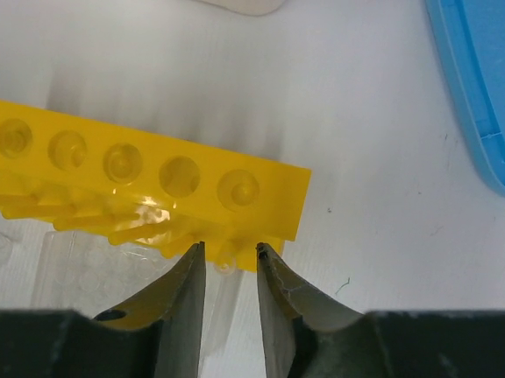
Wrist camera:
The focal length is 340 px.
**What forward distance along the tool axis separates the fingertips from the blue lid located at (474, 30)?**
0.179m

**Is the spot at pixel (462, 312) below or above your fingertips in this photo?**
below

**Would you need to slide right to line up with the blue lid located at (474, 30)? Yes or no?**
yes

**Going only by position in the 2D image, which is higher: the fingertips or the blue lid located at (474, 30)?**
the blue lid located at (474, 30)

